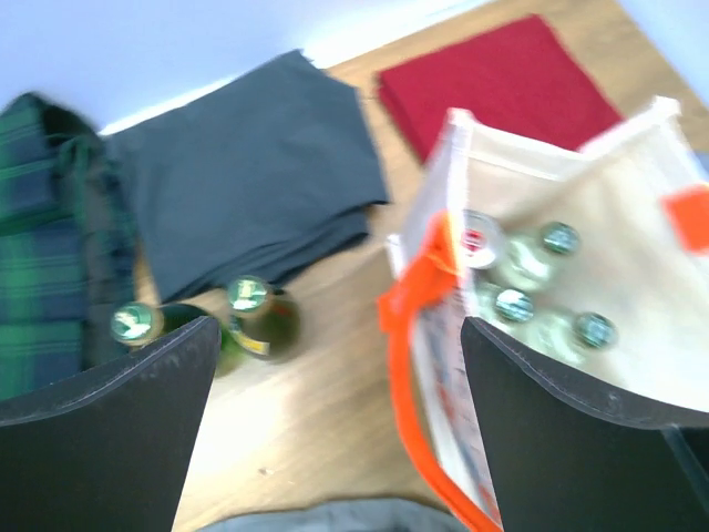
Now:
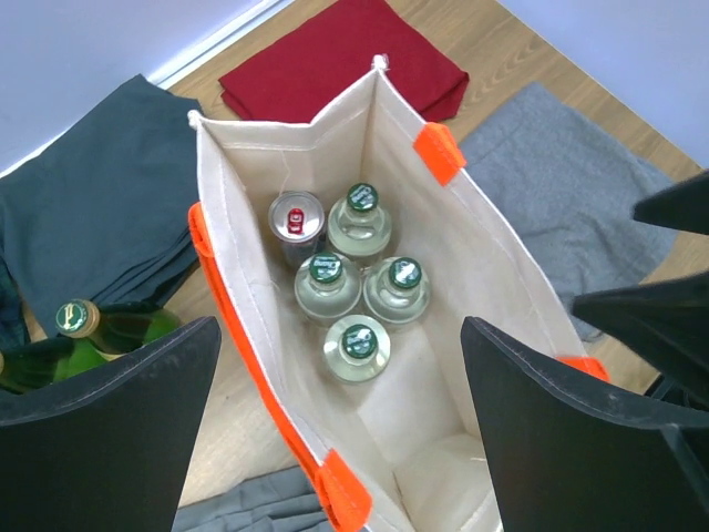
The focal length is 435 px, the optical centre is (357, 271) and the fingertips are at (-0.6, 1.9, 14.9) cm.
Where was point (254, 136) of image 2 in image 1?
[508, 154]
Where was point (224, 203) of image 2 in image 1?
[461, 216]
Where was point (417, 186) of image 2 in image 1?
[625, 241]
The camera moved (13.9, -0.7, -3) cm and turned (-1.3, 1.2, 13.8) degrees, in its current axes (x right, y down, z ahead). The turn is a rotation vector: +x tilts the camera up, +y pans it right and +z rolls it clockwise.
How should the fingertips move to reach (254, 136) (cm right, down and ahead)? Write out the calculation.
Match in image 1: (508, 154)
Lens distortion: small
Corrected for the turn = (508, 154) rotated by (1.3, -1.2, -13.8) degrees = (466, 113)
Shift in x = 466 - 254 = 212 px
Pixels from centre = 466 - 357 = 109 px
Depth = (focal length * move right - pixels from centre * move ahead) / shift = (435 * 13.9 - 109 * (-3)) / 212 = (6046.5 - (-327)) / 212 = 6373.5 / 212 = 30.1 cm
Right of the camera = (x - centre x) * depth / focal length = (254 - 357) * 30.1 / 435 = -7.1 cm
Down from the camera = (y - centre y) * depth / focal length = (136 - 271) * 30.1 / 435 = -9.3 cm
From the fingertips = (right, down, depth) - fingertips = (-7.1, -9.3, 30.1) - (-0.6, 1.9, 14.9) = (-6.5, -11.2, 15.2) cm
Between the fingers? no
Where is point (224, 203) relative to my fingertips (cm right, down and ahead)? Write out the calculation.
Match in image 1: (461, 216)
Lens distortion: small
Corrected for the turn = (461, 216) rotated by (1.3, -1.2, -13.8) degrees = (435, 184)
Shift in x = 435 - 224 = 211 px
Pixels from centre = 435 - 357 = 78 px
Depth = (focal length * move right - pixels from centre * move ahead) / shift = (435 * 13.9 - 78 * (-3)) / 211 = (6046.5 - (-234)) / 211 = 6280.5 / 211 = 29.8 cm
Right of the camera = (x - centre x) * depth / focal length = (224 - 357) * 29.8 / 435 = -9.1 cm
Down from the camera = (y - centre y) * depth / focal length = (203 - 271) * 29.8 / 435 = -4.7 cm
From the fingertips = (right, down, depth) - fingertips = (-9.1, -4.7, 29.8) - (-0.6, 1.9, 14.9) = (-8.5, -6.6, 14.9) cm
Between the fingers? no
